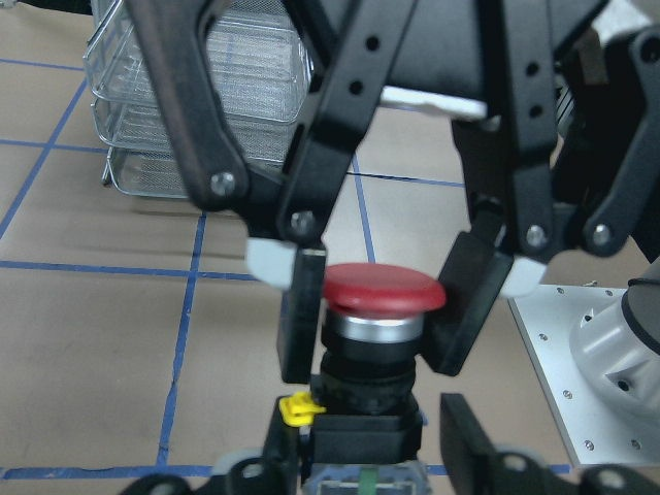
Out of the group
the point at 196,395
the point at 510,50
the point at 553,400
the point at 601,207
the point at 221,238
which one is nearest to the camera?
the point at 510,50

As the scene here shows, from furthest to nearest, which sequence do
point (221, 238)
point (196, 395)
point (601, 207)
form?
point (221, 238)
point (196, 395)
point (601, 207)

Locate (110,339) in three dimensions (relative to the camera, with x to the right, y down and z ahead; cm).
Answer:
(-24.2, 9.9, 52.1)

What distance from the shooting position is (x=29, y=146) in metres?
0.705

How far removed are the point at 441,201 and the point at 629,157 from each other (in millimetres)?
693

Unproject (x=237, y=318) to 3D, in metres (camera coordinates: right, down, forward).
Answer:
(-0.114, 0.082, 0.571)

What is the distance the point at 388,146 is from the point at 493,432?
53.5cm

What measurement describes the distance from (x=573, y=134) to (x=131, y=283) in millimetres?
547

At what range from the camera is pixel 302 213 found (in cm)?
11.4

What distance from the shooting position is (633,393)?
0.563 m

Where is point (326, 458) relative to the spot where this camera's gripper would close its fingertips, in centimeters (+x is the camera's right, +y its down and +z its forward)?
(-1.4, -0.1, -3.1)

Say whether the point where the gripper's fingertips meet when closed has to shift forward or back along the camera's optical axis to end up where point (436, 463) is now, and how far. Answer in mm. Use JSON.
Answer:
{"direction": "forward", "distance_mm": 335}

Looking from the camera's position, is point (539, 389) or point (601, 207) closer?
point (601, 207)

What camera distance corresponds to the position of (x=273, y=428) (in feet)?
0.442

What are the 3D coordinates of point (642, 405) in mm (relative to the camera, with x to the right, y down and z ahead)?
(365, 185, 561)

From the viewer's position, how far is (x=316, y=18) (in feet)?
0.327

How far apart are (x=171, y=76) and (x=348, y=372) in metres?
0.085

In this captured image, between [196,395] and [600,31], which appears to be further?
[196,395]

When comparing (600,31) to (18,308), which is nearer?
(600,31)

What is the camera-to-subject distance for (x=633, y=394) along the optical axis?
56.3 cm

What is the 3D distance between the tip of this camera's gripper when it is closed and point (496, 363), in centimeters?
48.4

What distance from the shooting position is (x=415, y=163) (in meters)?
0.865

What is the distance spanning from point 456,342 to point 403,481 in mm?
41

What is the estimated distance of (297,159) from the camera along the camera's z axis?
0.110m

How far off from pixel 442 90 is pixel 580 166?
0.047 meters

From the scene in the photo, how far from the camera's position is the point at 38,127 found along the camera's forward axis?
2.421 feet

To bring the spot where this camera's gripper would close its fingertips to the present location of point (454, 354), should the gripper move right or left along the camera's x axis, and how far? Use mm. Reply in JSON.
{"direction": "right", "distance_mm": 23}
